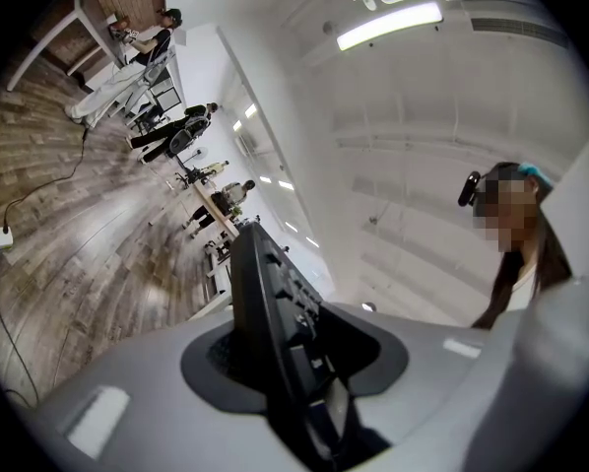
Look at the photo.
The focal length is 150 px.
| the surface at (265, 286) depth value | 3 inches. |
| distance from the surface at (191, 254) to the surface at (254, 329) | 102 inches. |
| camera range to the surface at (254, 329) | 3 inches. |
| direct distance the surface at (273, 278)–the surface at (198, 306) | 75 inches. |
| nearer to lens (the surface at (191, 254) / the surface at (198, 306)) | The surface at (198, 306). |
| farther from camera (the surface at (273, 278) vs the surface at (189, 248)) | The surface at (189, 248). |
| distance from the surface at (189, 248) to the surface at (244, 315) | 106 inches. |
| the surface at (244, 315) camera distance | 3 inches. |
